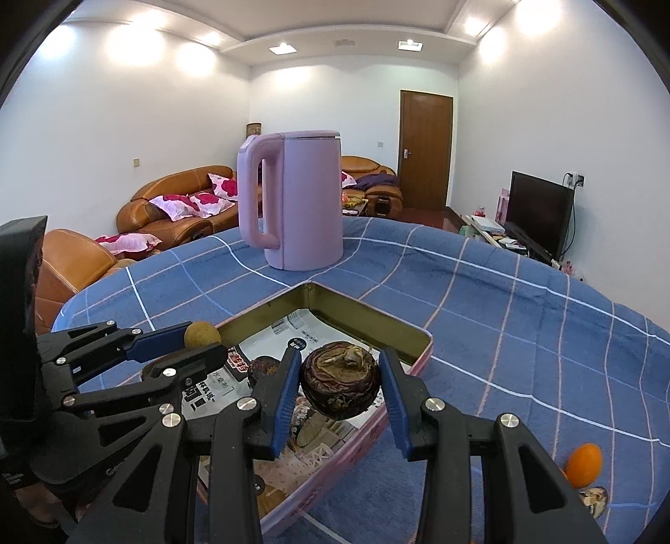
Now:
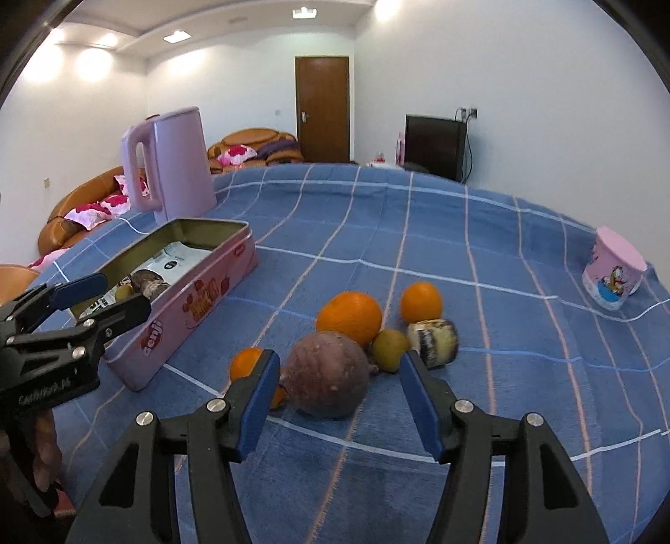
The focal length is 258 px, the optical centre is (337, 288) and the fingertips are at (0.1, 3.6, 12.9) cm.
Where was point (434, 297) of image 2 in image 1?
[597, 461]
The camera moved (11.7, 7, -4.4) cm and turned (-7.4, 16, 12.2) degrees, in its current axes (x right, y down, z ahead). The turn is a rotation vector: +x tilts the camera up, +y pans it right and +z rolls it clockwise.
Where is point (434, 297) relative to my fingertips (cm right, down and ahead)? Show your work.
Match in image 1: (597, 461)
Lens distortion: too large to triangulate
Depth by eye ≈ 18.9 cm
Right of the camera ≈ 7.5 cm
Down from the camera ≈ 0.7 cm
Offset = (right, down, depth) - fingertips = (7.5, 0.7, 18.9) - (0.1, 3.6, 12.9) = (7.4, -2.9, 6.0) cm
Between the fingers? no
